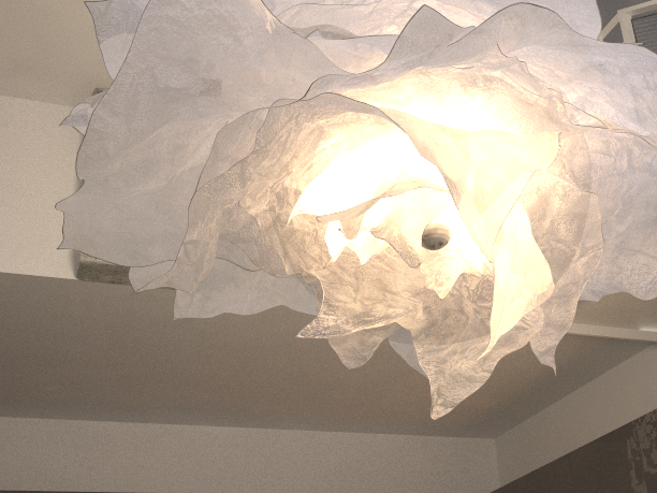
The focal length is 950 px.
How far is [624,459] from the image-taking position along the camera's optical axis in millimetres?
4402

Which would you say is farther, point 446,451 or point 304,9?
point 446,451

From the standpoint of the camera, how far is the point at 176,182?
1.46 m

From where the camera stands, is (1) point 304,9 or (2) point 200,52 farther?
(1) point 304,9

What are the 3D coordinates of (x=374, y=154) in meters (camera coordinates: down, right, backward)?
(-0.13, 0.06, -1.33)

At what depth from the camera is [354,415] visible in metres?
5.72

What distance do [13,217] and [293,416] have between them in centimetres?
232

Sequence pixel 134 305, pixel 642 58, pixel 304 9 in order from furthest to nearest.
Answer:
pixel 134 305
pixel 304 9
pixel 642 58

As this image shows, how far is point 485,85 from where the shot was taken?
4.27 feet

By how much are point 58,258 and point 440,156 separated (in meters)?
3.00

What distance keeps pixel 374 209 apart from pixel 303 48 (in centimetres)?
31

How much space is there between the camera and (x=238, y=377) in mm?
5030

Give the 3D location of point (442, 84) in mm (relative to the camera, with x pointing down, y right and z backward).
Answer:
(-223, 157, -1303)

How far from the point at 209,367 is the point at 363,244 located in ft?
11.3

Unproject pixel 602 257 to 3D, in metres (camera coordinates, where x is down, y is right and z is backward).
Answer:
(0.02, 0.47, -1.59)

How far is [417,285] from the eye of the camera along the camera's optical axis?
162cm

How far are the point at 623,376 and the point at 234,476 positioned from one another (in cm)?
234

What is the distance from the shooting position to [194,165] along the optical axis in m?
1.46

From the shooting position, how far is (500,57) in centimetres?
116

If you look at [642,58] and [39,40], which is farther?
[39,40]

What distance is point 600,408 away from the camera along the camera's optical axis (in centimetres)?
523

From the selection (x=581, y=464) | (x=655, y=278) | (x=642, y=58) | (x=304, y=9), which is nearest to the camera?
(x=642, y=58)

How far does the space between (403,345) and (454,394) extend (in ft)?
1.32
